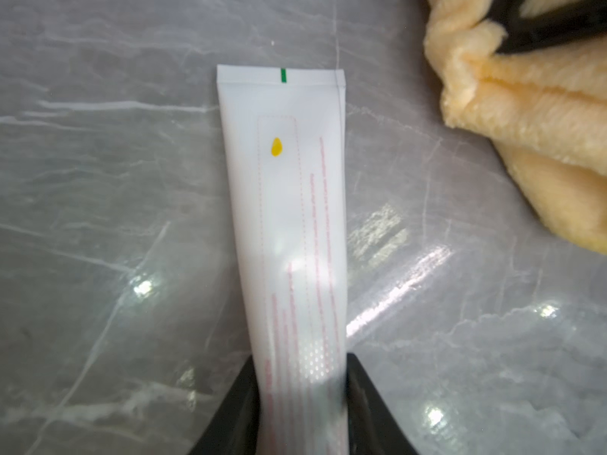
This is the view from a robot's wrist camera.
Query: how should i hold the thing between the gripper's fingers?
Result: gently, without squeezing it hard
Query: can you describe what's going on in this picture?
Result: a dark gripper is at the bottom edge with a white squeeze tube between its fingers. the surface underneath is shiny grey with pale marble veins, and lights are reflecting off it. part of a fluffy item with a black piece on it is visible off to the side.
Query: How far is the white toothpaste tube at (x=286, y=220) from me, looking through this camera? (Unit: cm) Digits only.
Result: 9.3
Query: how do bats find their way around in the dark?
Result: most of them use echolocation, making sounds and listening for the echoes.
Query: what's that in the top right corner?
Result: something soft, fuzzy and pale yellow
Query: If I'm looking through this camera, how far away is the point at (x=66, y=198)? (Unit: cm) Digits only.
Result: 9.3
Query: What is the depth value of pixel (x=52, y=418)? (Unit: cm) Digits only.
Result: 9.0
